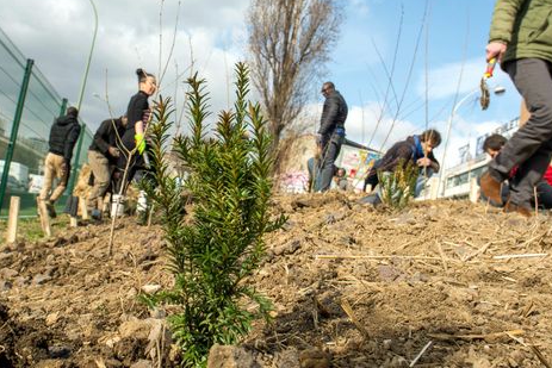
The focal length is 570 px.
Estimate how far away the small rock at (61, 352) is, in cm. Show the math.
Endpoints: (48, 352), (70, 352)
Physical size ≈ 7.9 cm
Apparent size = 70 - 48 = 22 px
Depth = focal length * physical size / apparent size = 570 * 7.9 / 22 = 204.7 cm
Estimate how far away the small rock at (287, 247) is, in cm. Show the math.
Endpoints: (274, 254), (301, 242)
Physical size ≈ 16.0 cm
Apparent size = sqrt((301 - 274)^2 + (254 - 242)^2) = 30 px
Depth = focal length * physical size / apparent size = 570 * 16.0 / 30 = 304.0 cm
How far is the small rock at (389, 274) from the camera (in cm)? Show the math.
Endpoints: (377, 273), (401, 273)
Physical size ≈ 11.2 cm
Apparent size = 401 - 377 = 24 px
Depth = focal length * physical size / apparent size = 570 * 11.2 / 24 = 266.0 cm
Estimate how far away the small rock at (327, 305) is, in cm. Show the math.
Endpoints: (316, 305), (340, 305)
Physical size ≈ 9.6 cm
Apparent size = 340 - 316 = 24 px
Depth = focal length * physical size / apparent size = 570 * 9.6 / 24 = 228.0 cm
